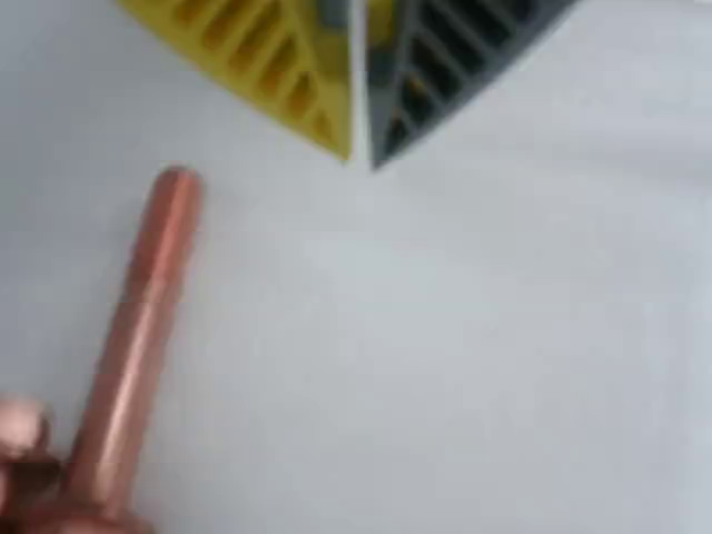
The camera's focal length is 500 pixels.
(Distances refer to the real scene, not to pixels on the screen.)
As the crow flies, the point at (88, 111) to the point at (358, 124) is 95 mm.
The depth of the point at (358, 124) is 180 mm.
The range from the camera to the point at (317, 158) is 184 mm.
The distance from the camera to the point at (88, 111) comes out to 178 mm.
